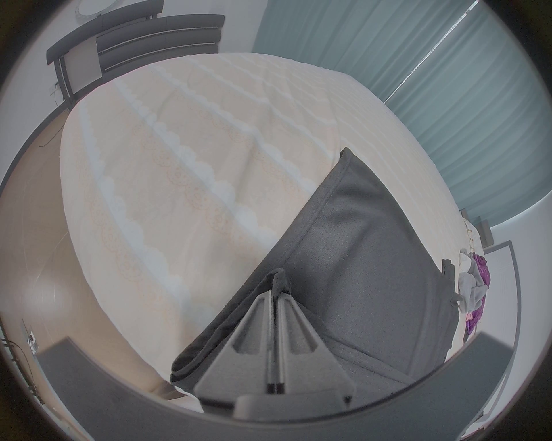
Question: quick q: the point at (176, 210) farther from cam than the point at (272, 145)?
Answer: no

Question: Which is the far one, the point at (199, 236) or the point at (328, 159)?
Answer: the point at (328, 159)

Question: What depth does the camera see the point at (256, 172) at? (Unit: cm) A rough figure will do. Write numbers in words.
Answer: fourteen centimetres

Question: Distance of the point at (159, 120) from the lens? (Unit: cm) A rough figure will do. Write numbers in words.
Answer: twelve centimetres

